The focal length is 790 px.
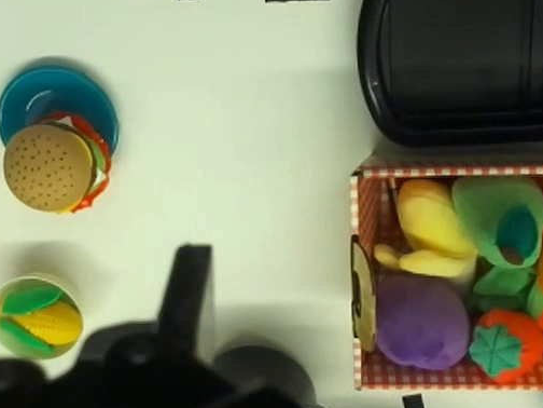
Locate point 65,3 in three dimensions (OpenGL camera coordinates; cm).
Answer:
(-16.1, 15.6, -61.1)

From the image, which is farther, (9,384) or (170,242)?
(170,242)

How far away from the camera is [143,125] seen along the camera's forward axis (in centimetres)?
64.6

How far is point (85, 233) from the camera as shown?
68.8cm

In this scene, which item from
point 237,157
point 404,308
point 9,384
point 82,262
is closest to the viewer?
point 9,384

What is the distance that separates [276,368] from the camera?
26.94 inches

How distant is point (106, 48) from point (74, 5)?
0.130ft

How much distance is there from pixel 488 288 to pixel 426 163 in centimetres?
11.7

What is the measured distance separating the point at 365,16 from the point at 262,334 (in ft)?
0.992

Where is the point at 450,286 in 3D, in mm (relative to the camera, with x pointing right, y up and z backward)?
(138, -63, -610)

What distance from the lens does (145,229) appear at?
68.3 centimetres

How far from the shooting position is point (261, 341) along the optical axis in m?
0.720

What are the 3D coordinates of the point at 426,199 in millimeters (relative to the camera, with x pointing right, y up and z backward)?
(114, 4, -582)

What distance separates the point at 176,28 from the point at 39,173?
0.502 feet

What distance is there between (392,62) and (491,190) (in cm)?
12.9

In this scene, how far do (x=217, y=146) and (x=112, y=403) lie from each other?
543mm

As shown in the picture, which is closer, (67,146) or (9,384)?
(9,384)

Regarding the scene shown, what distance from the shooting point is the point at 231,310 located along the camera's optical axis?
710 mm

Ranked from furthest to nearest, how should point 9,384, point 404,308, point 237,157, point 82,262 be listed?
point 82,262, point 237,157, point 404,308, point 9,384

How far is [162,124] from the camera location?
0.645 meters

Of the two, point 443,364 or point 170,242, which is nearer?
point 443,364

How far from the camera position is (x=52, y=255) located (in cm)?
69.8

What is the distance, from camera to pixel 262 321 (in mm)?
712
